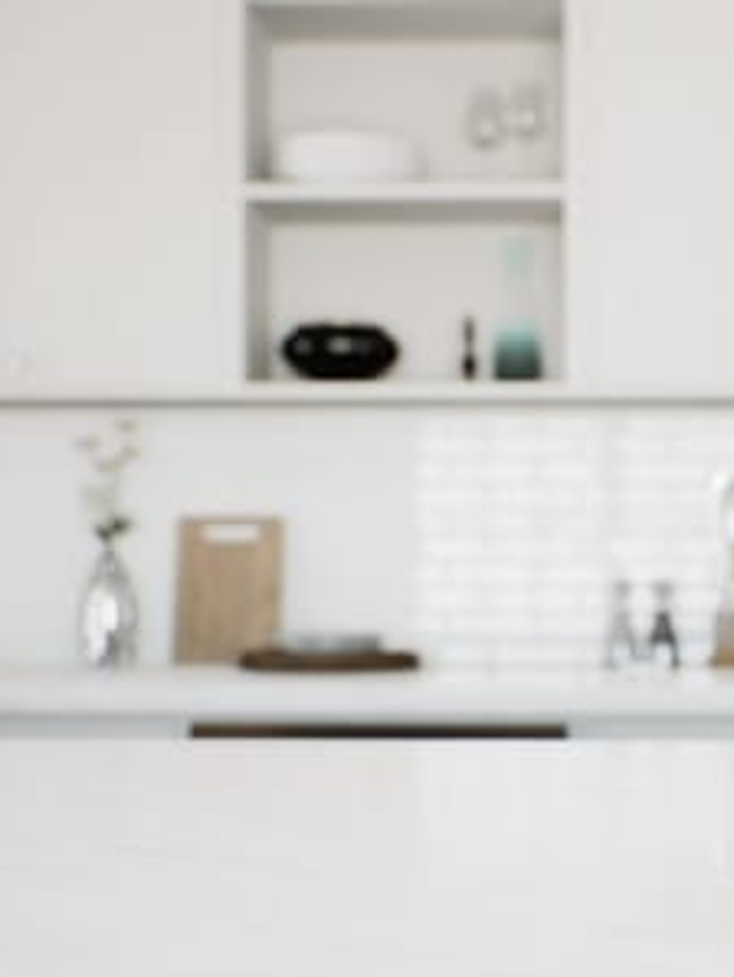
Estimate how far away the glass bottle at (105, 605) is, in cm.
320.3
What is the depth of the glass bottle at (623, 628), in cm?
322.1
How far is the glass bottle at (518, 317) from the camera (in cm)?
321.7
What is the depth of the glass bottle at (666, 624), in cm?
315.2
